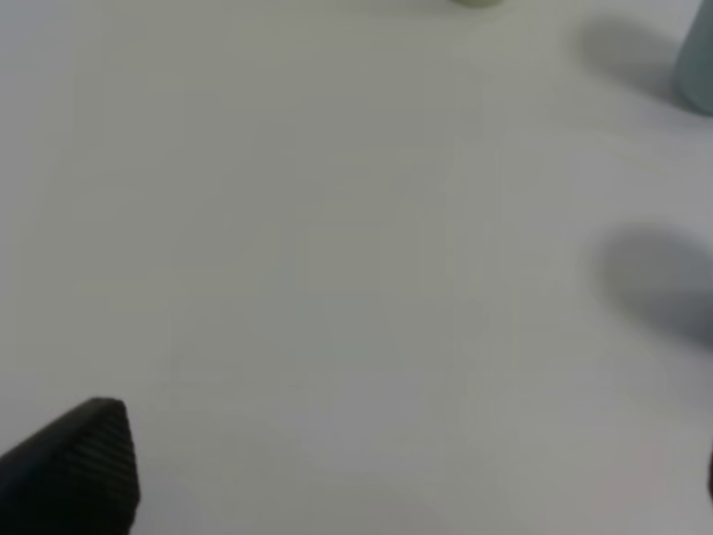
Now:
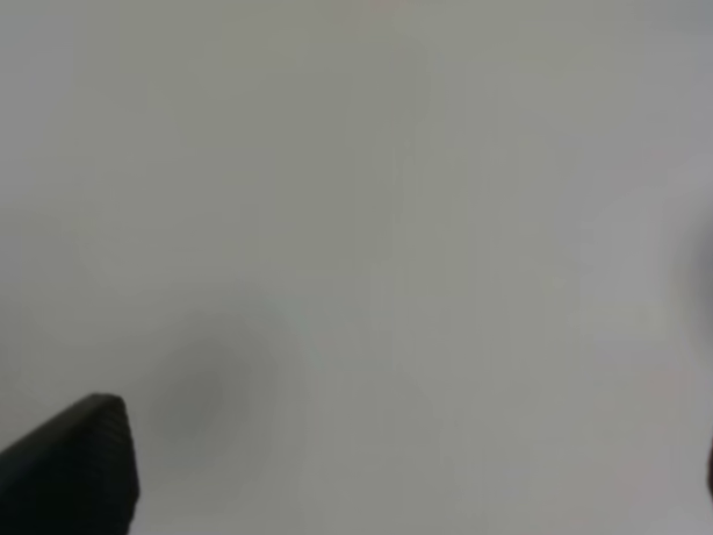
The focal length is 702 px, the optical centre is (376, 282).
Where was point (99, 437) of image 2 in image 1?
on the gripper
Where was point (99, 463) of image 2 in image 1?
on the gripper
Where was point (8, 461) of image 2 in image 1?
on the gripper
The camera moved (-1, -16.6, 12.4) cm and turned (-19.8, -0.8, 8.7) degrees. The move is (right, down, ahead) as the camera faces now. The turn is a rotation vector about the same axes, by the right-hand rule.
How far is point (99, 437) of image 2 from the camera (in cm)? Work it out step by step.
In image 1: it moves with the camera, so can't triangulate
Depth ≈ 11.0 cm
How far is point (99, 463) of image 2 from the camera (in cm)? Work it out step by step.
In image 1: it moves with the camera, so can't triangulate
Depth ≈ 11.0 cm
